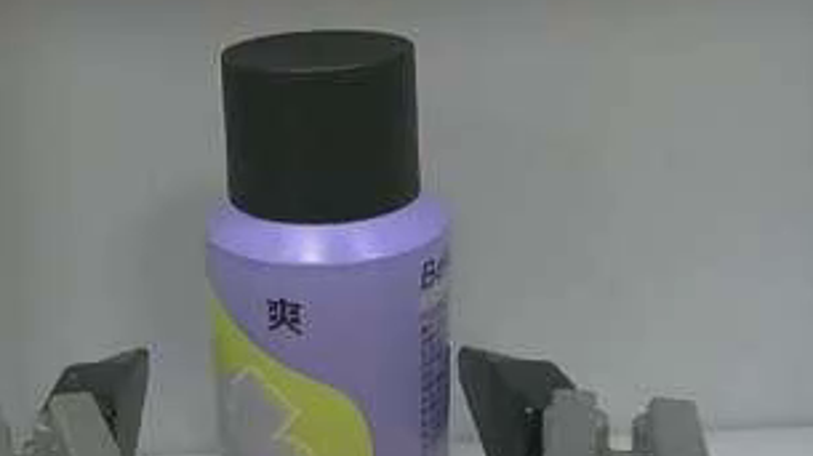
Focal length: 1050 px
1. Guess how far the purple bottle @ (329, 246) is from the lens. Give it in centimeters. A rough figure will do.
17cm
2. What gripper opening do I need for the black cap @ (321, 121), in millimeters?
32mm
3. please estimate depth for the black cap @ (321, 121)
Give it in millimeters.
170mm
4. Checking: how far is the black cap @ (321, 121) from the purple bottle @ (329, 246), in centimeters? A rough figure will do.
2cm
